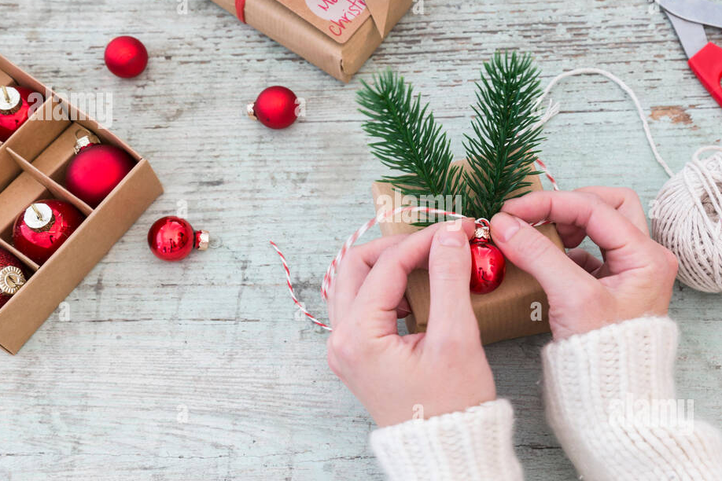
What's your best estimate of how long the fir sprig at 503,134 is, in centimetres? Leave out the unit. 9.1
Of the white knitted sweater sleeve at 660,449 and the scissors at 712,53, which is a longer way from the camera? scissors
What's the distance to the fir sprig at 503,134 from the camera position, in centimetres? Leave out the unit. 48.2
